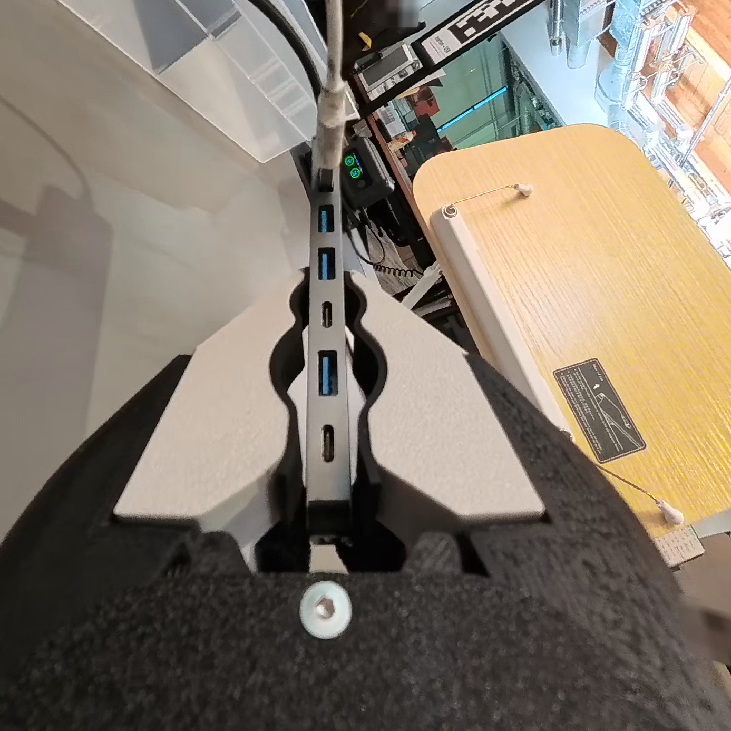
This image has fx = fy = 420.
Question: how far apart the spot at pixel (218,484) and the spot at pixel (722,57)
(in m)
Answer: Approximately 5.033 meters.

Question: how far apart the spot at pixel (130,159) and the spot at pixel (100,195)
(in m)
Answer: Approximately 0.045 meters.

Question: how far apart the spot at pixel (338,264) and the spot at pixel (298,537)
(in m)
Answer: Approximately 0.073 meters.

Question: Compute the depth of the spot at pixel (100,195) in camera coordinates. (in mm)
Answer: 180 millimeters.

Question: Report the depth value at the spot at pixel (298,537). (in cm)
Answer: Close to 10.5 centimeters.

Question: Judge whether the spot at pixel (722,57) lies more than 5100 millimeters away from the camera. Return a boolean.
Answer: False

